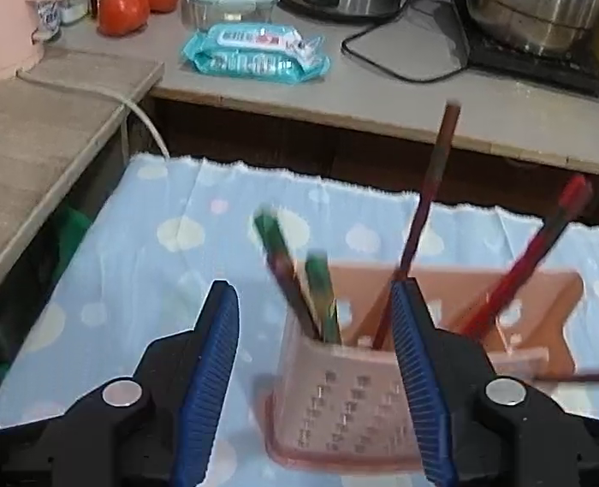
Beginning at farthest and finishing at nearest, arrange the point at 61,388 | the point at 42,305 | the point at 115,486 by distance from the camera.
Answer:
the point at 42,305, the point at 61,388, the point at 115,486

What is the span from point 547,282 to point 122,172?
0.485m

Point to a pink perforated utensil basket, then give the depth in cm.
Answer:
[355,405], 28.6 cm

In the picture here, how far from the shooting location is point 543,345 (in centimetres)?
33.4

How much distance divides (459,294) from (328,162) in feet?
1.754

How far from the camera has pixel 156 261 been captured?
45.2 cm

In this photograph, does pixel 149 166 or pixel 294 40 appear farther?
pixel 294 40

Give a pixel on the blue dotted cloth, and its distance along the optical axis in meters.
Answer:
(107, 318), 0.402 meters

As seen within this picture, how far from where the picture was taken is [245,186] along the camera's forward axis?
54.4cm

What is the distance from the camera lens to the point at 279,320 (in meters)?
0.429

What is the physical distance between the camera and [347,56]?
77.5 centimetres

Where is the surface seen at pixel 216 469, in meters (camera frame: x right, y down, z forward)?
(-0.056, 0.155, 0.331)

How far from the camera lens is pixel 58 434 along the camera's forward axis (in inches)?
2.83

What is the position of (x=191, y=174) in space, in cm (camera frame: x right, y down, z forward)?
(-11.6, -7.2, 55.1)

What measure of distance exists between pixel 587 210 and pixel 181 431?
0.945 m

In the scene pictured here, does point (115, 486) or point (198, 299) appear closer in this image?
point (115, 486)

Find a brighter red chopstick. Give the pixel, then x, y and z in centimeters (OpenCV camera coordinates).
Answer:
(548, 233), at (14.4, -0.2, 28.2)

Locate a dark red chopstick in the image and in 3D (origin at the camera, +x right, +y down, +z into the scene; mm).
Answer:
(418, 219), at (64, -12, 278)

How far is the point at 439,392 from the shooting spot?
86 mm

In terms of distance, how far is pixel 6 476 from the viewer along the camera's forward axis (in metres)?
0.070

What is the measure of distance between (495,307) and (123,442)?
0.880ft
